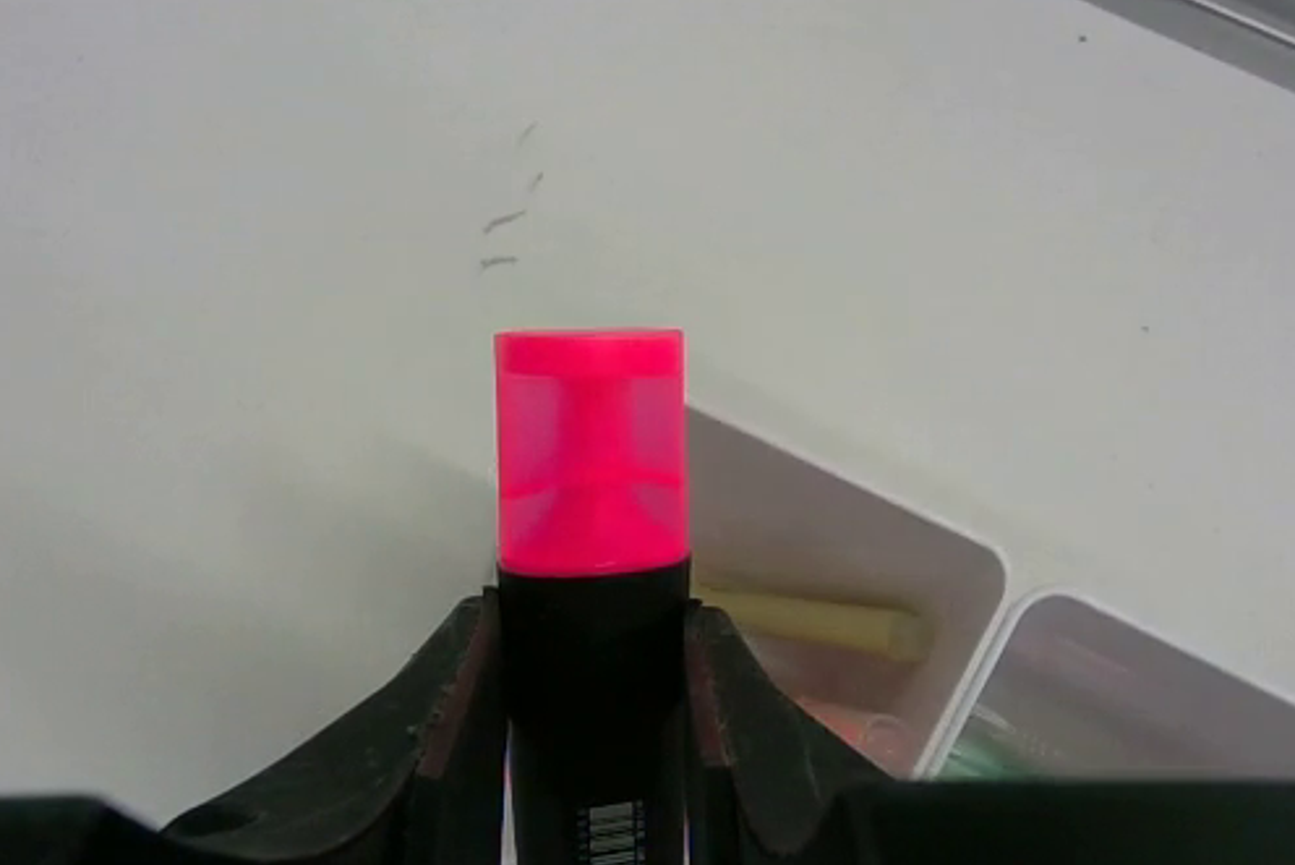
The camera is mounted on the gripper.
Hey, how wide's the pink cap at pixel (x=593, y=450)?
25 mm

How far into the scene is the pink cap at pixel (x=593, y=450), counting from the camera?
132 mm

